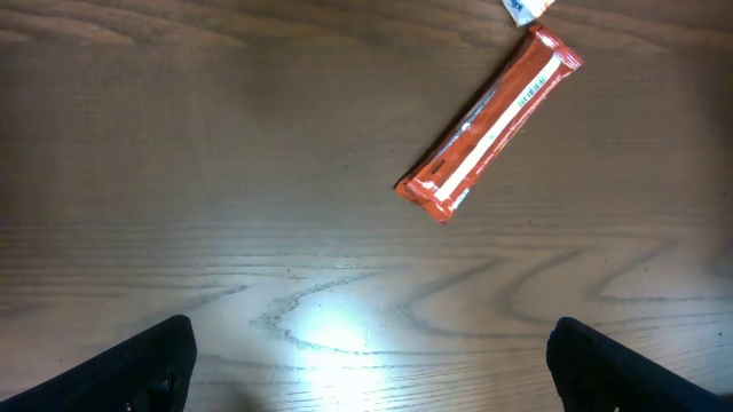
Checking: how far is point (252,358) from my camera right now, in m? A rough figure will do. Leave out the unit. 0.30
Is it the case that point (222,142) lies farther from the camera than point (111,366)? Yes
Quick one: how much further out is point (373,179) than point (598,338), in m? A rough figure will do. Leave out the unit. 0.22
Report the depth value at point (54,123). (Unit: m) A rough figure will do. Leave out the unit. 0.25
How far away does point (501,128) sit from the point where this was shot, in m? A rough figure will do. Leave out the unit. 0.30
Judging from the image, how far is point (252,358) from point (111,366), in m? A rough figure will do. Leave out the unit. 0.25
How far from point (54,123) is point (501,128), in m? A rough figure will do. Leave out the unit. 0.32
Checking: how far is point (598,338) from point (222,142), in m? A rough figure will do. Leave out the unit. 0.26
